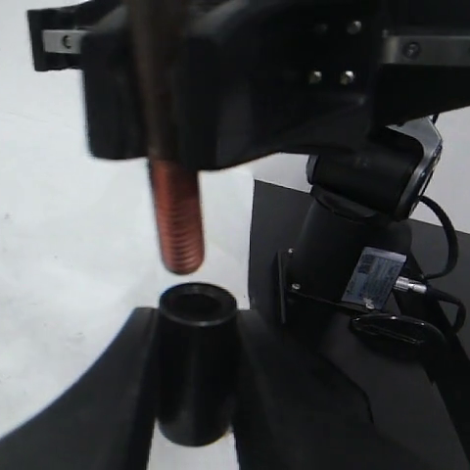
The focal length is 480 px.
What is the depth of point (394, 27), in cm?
12.0
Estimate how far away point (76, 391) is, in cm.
8.0
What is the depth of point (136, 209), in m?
0.555
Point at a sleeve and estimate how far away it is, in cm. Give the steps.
Pixel: (196, 353)
Opposite edges: (197, 282), (197, 446)
Span in pixels = 446 - 282 = 164 px
True span ≈ 3.6 cm
Distance = focal length · true span / span in pixels = 480 · 3.6 / 164 = 10.5 cm
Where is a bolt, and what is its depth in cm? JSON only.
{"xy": [175, 216], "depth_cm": 8.7}
